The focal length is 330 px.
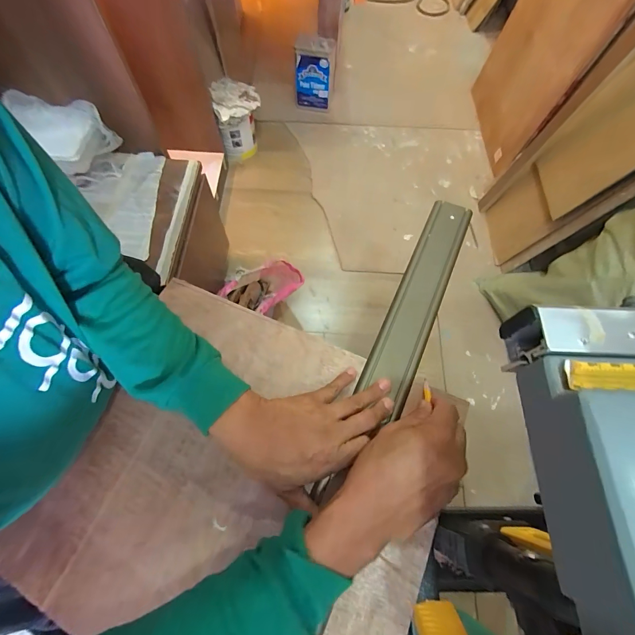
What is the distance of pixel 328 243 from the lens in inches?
46.72

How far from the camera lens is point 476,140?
1.38m

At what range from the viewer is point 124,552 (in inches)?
13.74

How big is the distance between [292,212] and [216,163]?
1.193 ft

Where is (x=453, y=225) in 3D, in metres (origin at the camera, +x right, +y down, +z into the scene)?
(0.212, -0.144, 0.514)

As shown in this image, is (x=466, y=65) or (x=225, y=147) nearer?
(x=225, y=147)

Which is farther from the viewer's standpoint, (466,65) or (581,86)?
(466,65)

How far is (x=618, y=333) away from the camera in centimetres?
14.7

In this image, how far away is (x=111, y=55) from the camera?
62.6 centimetres

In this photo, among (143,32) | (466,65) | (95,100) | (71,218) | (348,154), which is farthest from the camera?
(466,65)

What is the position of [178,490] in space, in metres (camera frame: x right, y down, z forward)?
(-0.155, 0.193, 0.368)

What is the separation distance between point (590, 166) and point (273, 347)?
3.325 ft

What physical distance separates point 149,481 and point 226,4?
1.60 metres

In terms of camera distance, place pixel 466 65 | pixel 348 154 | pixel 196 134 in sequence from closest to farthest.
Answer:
pixel 196 134
pixel 348 154
pixel 466 65

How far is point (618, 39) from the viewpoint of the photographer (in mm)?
863

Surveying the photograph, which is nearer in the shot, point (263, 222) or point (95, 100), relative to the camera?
point (95, 100)

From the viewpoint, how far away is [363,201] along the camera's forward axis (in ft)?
4.12

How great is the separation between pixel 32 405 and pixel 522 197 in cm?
131.9

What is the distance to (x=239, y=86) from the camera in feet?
3.81

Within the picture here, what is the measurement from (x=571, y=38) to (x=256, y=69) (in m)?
1.18

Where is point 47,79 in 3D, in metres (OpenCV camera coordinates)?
(-0.528, -0.464, 0.643)

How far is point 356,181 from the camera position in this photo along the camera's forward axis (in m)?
1.30

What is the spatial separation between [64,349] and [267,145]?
4.445 feet
